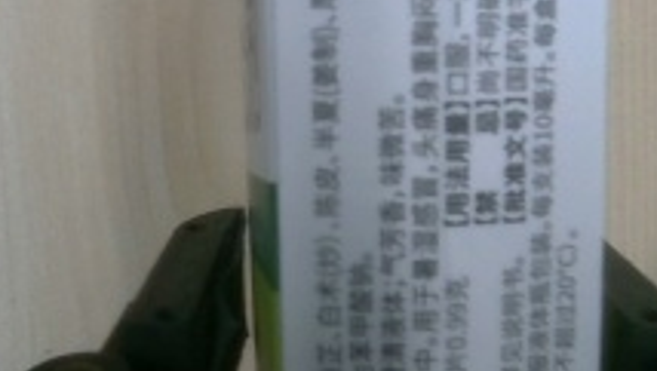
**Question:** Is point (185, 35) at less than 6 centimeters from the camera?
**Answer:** no

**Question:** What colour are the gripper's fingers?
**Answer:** Black

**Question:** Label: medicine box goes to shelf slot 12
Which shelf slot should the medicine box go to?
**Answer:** Slot 12

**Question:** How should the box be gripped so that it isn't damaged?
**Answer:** Grip it gently by its opposite sides, without squeezing hard enough to crush it.

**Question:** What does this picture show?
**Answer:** A white box with green on its edge and printed Chinese text turned sideways is seen close up between dark gripper fingers, against a pale wood-grain surface.

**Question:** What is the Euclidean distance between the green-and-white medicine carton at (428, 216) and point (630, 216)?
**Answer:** 10.4 centimeters

